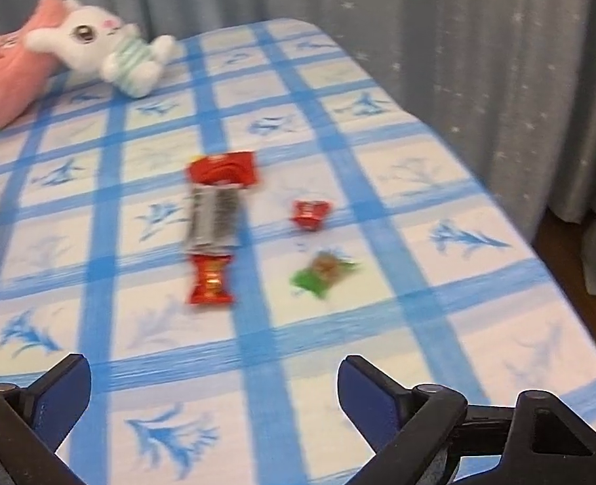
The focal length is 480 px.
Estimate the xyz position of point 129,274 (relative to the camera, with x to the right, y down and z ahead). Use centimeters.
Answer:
(-13.5, 2.6, 37.9)

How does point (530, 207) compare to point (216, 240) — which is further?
point (530, 207)

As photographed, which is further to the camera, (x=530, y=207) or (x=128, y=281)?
(x=530, y=207)

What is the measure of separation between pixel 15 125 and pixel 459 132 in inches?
40.14

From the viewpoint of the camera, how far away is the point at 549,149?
3.745ft

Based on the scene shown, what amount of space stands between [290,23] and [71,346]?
26.44 inches

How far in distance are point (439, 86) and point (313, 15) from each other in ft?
1.306

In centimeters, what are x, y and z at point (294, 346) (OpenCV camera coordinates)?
(-0.1, 6.8, 31.8)

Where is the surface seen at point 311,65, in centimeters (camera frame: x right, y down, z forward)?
(2.3, -23.8, 63.7)

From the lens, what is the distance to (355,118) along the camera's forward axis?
1.711ft

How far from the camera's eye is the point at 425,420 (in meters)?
0.083

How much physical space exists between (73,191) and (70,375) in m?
0.416

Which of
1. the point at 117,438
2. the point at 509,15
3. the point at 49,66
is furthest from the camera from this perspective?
the point at 509,15

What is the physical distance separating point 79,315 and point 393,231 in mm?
255

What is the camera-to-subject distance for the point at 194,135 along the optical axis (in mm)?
524

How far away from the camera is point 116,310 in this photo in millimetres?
351

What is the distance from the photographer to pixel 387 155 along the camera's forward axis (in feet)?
1.539

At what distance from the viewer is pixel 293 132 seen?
1.672 ft

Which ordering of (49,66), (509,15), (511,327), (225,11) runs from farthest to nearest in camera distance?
1. (509,15)
2. (225,11)
3. (49,66)
4. (511,327)

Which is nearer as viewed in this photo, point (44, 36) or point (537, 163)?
point (44, 36)

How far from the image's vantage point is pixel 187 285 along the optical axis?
0.366 metres

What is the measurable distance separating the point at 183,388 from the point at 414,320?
0.158 meters

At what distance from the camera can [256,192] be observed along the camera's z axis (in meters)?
0.443
